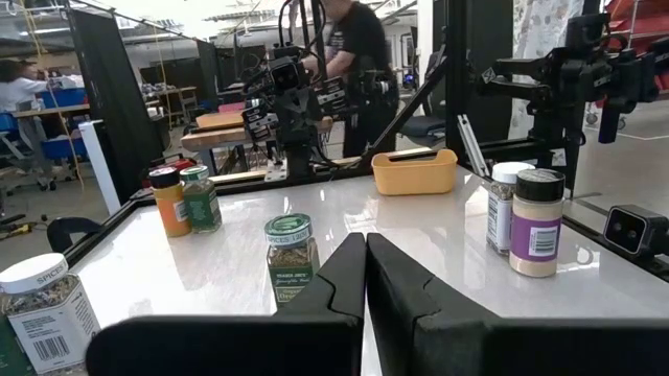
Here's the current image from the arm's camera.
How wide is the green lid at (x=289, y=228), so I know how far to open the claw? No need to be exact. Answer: Roughly 4 cm
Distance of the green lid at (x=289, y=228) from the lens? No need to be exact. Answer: Roughly 31 cm
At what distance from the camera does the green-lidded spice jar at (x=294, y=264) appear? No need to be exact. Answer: Roughly 31 cm
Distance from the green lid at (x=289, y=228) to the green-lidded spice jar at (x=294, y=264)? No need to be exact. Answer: Roughly 3 cm
